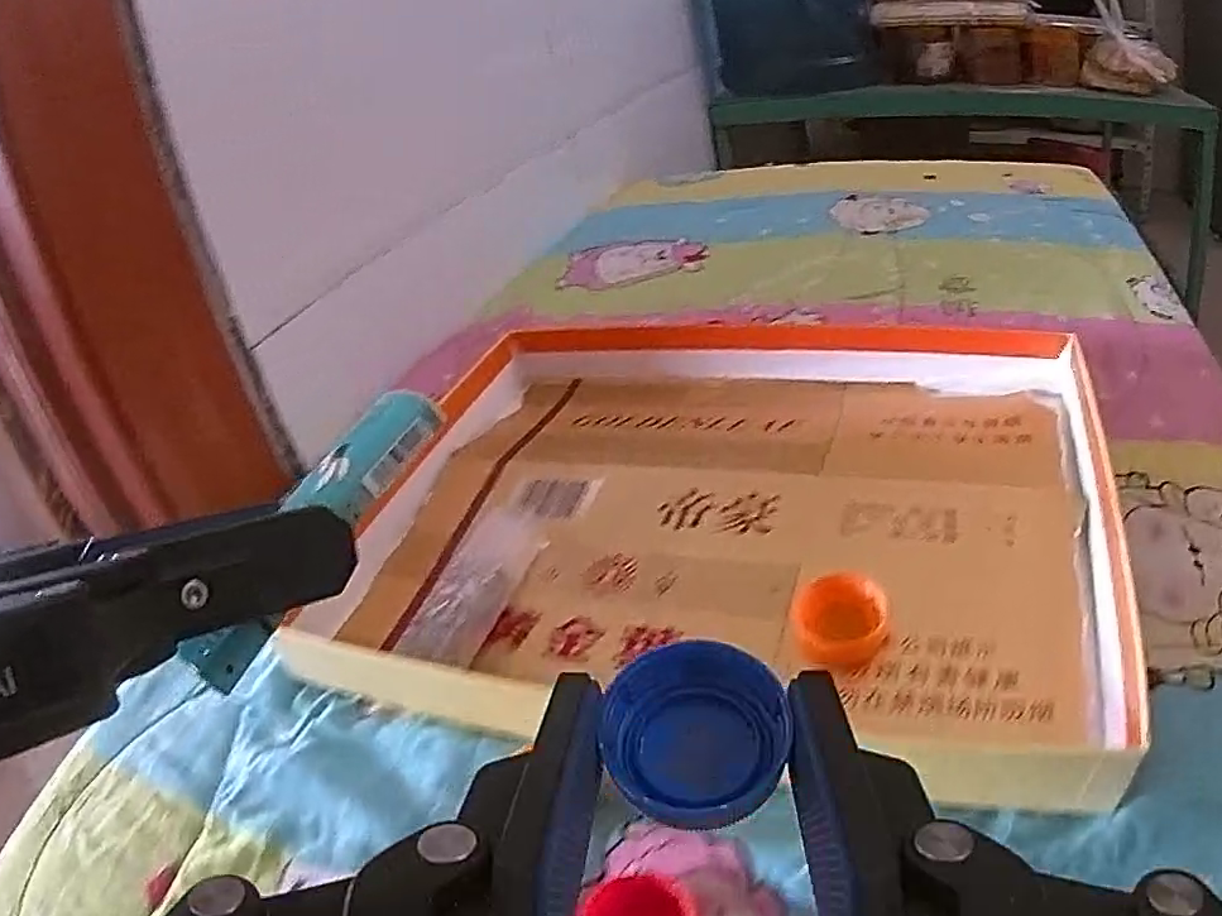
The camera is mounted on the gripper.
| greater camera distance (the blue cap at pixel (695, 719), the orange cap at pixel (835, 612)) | the orange cap |
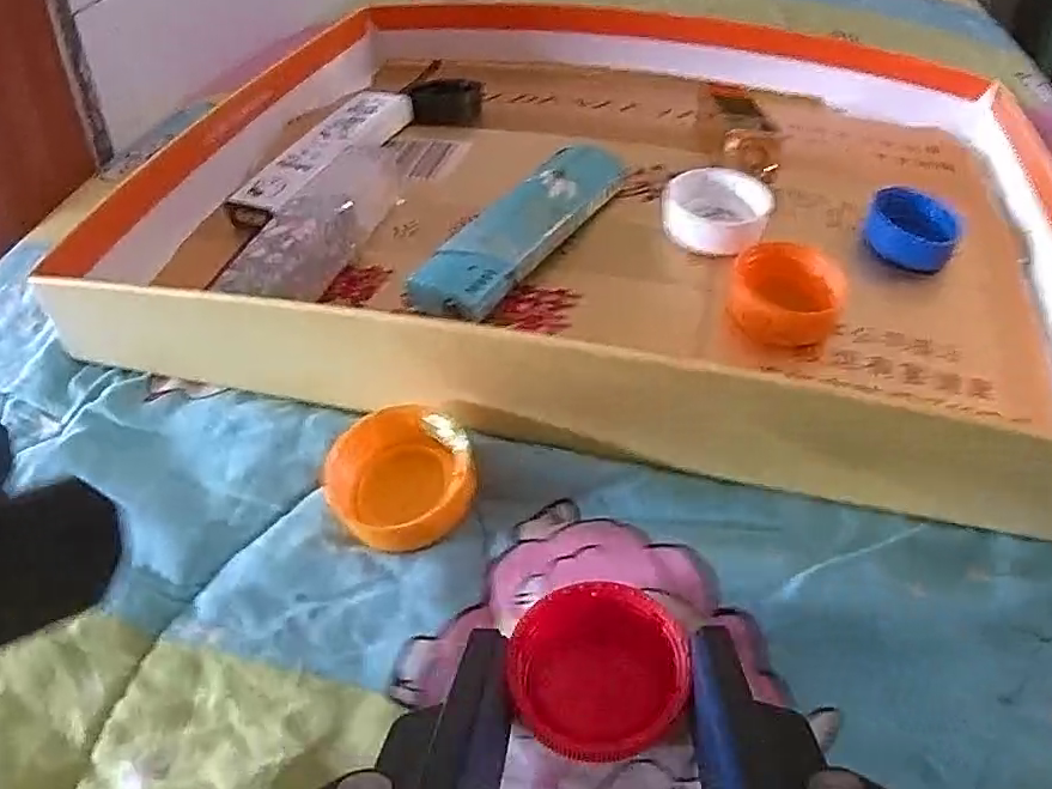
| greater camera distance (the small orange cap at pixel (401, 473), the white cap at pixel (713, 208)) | the white cap |
